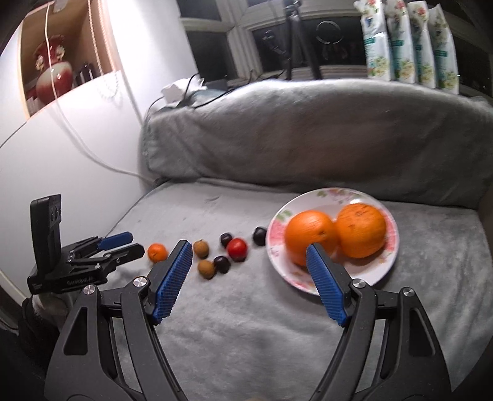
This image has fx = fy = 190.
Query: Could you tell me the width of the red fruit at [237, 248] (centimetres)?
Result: about 3.0 cm
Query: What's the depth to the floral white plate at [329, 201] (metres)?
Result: about 0.284 m
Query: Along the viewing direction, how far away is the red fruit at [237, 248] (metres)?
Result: about 0.258 m
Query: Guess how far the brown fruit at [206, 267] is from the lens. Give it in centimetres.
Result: about 24.8 cm
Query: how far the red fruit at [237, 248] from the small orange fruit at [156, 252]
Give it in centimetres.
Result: about 14.6 cm
